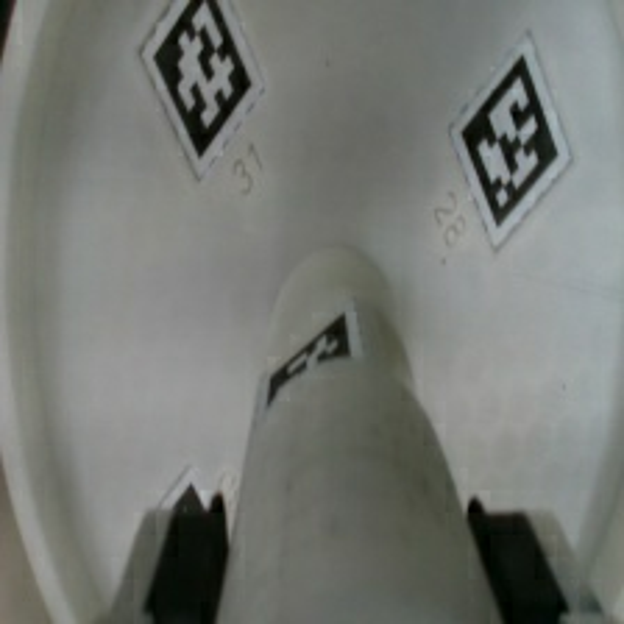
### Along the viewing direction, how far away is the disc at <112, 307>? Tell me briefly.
0.134 meters or so.

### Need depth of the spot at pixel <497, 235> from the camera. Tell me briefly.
Roughly 0.128 meters.

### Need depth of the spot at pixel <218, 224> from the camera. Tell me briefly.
Somewhere near 0.130 meters.

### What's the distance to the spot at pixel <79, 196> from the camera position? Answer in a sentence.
I'd say 0.129 meters.

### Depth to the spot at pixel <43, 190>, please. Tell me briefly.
Around 0.127 meters.

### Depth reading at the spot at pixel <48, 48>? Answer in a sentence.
I'd say 0.120 meters.

